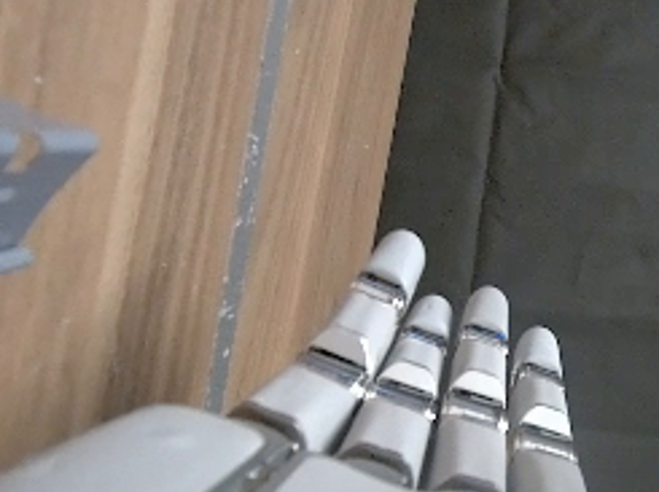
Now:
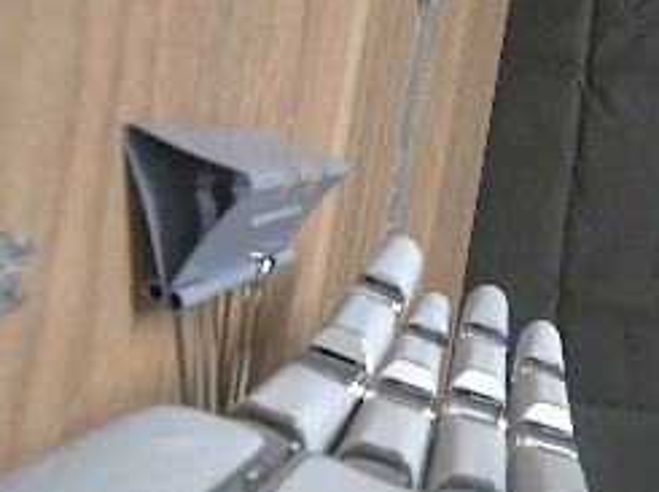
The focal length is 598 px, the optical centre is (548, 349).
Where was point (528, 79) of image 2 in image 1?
[439, 69]
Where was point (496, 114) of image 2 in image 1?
[404, 105]
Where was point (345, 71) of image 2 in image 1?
[147, 27]
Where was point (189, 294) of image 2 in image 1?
out of view
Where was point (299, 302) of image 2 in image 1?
[78, 316]
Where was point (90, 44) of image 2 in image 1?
out of view
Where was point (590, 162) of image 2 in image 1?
[505, 161]
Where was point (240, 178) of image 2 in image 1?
out of view
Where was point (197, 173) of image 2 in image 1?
out of view
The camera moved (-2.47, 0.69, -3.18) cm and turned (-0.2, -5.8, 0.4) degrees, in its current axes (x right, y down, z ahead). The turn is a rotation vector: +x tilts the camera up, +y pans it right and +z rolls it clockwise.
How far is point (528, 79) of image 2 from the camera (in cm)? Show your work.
Match in image 1: (439, 69)
Lens distortion: small, but non-square pixels can throw off triangulation
Estimated depth: about 55.9 cm
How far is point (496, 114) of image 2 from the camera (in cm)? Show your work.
Match in image 1: (404, 105)
Lens distortion: small, but non-square pixels can throw off triangulation
Estimated depth: about 56.1 cm
